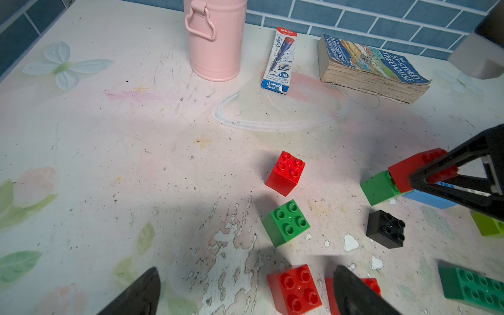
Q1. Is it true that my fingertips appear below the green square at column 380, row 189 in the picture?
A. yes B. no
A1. A.

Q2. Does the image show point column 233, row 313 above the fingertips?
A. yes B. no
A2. B.

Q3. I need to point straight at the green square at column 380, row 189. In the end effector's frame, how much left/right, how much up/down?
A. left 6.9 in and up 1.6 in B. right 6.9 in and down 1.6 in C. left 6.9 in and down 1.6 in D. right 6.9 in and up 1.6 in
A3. B.

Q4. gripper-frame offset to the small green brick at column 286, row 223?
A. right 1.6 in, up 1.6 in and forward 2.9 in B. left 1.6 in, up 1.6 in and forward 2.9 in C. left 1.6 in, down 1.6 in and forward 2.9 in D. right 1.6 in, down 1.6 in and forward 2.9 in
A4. D.

